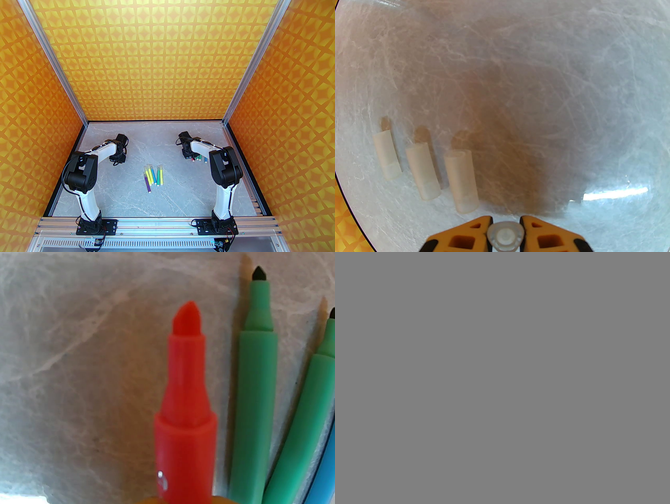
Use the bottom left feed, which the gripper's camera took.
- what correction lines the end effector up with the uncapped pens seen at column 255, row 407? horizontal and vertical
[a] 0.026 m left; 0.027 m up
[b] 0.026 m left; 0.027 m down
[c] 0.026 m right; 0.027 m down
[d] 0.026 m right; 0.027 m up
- [d] 0.026 m right; 0.027 m up
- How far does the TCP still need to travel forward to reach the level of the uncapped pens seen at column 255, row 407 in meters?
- 0.022 m
